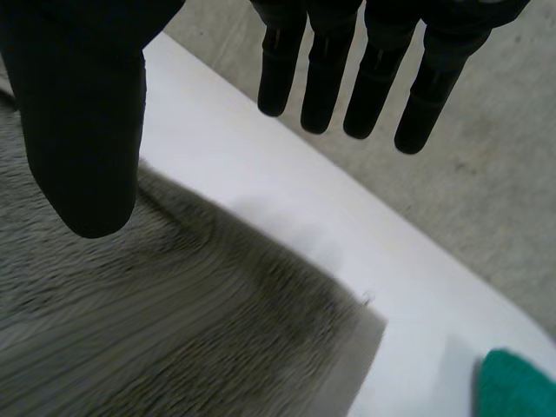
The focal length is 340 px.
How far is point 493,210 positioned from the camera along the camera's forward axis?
0.47 m

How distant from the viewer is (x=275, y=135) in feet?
1.65

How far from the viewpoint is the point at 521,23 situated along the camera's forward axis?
14.98 inches

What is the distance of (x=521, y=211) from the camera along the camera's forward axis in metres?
0.46

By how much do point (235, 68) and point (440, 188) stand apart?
37.2cm

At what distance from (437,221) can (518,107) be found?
0.18 metres

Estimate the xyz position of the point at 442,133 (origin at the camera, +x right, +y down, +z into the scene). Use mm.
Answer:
(224, -97, 455)

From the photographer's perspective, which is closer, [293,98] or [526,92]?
[526,92]

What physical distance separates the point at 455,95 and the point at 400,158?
0.11 m

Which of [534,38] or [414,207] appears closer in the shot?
[534,38]

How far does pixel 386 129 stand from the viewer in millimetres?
492

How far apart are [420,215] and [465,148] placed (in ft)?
0.38

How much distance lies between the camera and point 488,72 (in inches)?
16.01

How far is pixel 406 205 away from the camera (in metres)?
0.52

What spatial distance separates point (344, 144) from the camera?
524 mm

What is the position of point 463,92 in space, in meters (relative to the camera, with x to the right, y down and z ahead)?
(0.236, -0.142, 0.425)

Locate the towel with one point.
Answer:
(173, 321)

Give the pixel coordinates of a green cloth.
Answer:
[517, 387]
